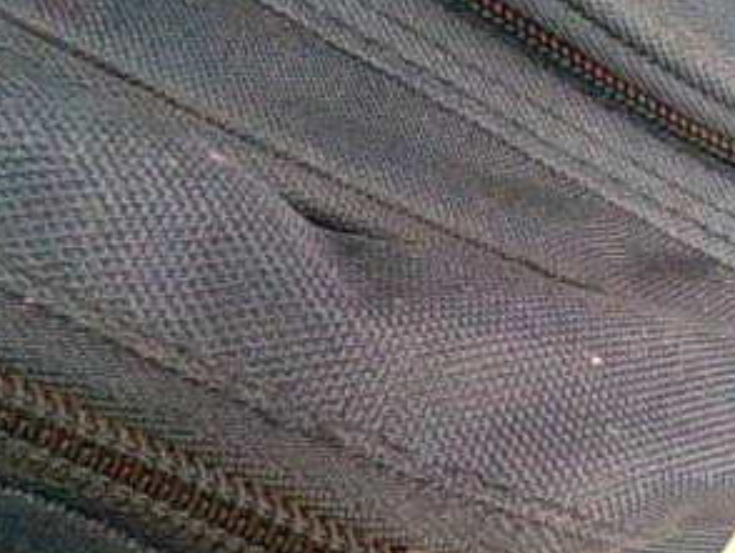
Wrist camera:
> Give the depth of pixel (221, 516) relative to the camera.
82 mm.
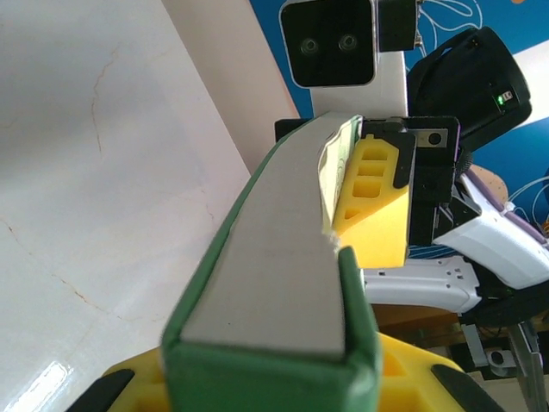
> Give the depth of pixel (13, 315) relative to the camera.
240 mm.
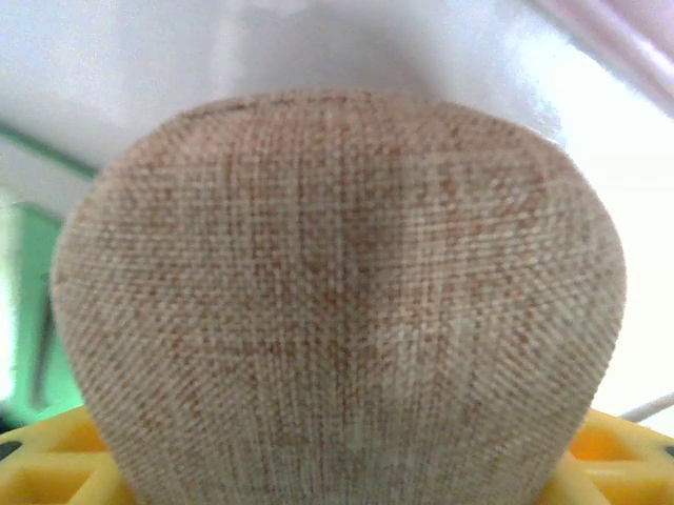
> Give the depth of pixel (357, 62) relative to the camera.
65 mm.
